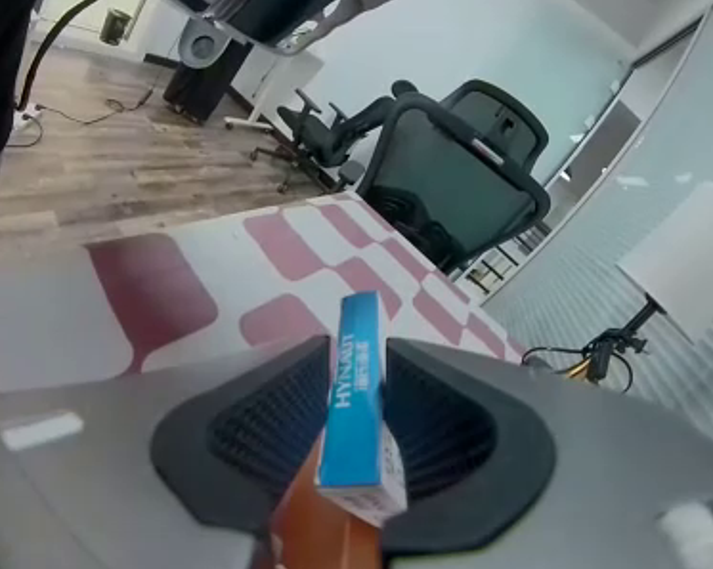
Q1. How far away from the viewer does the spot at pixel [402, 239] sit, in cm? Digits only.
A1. 52.1

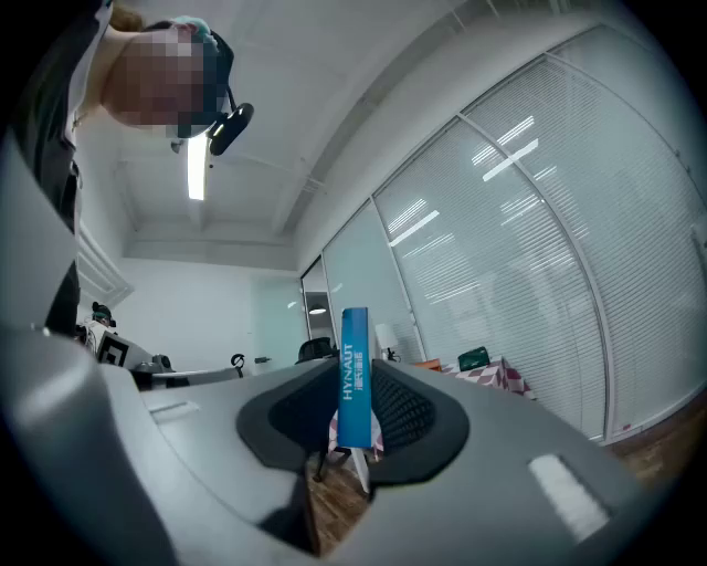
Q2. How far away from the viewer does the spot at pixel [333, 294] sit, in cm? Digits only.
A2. 201.7

